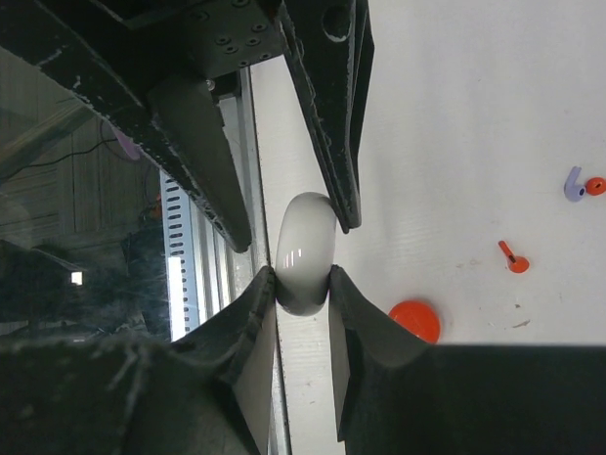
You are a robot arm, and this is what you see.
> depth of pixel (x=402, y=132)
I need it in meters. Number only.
0.386
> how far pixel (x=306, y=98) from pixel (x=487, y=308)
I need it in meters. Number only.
0.312
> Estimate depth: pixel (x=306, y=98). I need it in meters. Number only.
0.113
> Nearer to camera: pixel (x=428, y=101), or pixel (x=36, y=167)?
pixel (x=428, y=101)
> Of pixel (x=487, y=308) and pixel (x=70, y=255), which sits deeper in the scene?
pixel (x=70, y=255)
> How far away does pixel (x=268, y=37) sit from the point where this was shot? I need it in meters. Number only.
0.146
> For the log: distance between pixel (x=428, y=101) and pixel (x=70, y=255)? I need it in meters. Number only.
0.469
